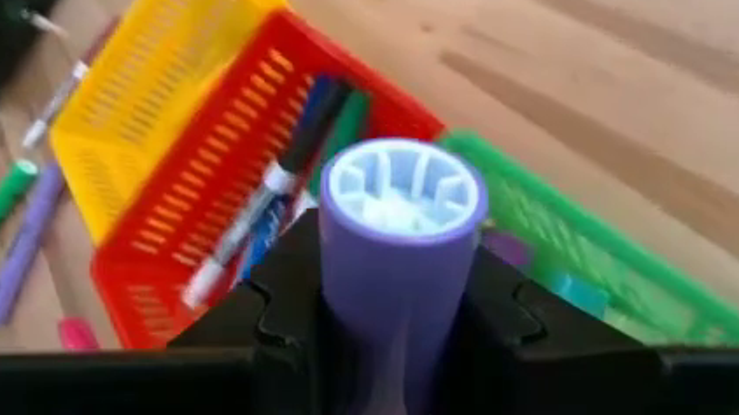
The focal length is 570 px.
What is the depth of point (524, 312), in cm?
6.5
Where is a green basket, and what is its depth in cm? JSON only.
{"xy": [580, 237], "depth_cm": 15.6}
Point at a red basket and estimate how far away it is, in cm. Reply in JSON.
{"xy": [179, 216], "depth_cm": 27.7}
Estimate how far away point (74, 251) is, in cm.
38.3
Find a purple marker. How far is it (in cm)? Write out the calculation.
Pixel: (405, 202)
Edges: (323, 292), (461, 292)
Span in the image = 461 - 323 = 138 px
Actual span ≈ 1.7 cm
Depth = focal length × actual span / span in the image = 570 × 1.7 / 138 = 7.0 cm
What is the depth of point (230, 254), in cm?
25.9
